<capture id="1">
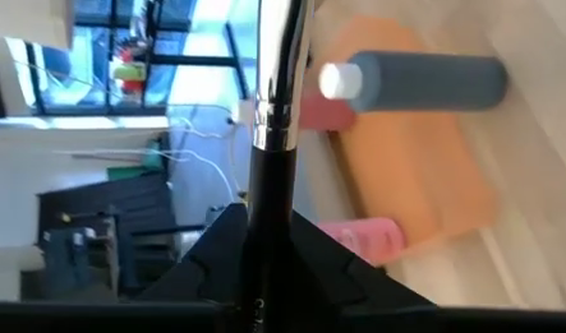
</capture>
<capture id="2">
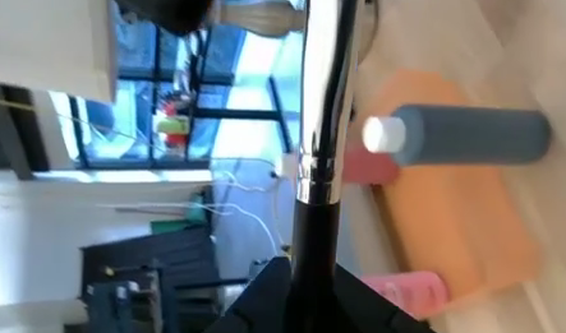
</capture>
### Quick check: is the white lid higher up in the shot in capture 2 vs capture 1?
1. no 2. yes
1

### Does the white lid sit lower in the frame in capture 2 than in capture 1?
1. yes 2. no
1

